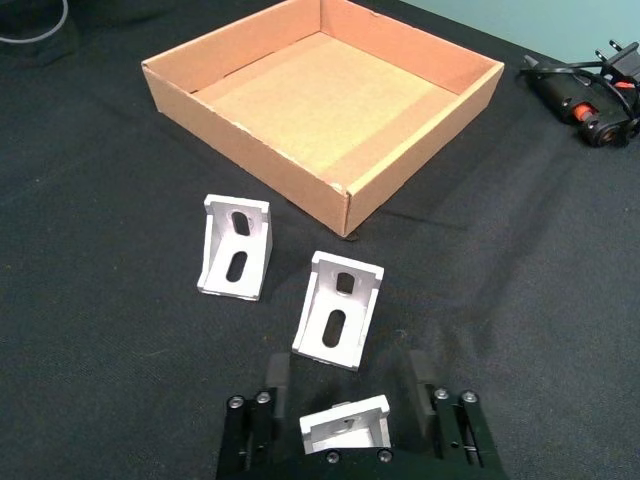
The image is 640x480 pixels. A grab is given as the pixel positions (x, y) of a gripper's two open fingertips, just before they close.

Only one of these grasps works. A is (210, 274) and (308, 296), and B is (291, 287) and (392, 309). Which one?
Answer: B

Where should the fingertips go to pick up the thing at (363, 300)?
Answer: [[282, 306], [388, 336]]

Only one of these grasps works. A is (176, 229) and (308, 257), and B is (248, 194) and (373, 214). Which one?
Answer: A

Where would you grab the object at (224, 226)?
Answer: [[190, 246], [286, 259]]

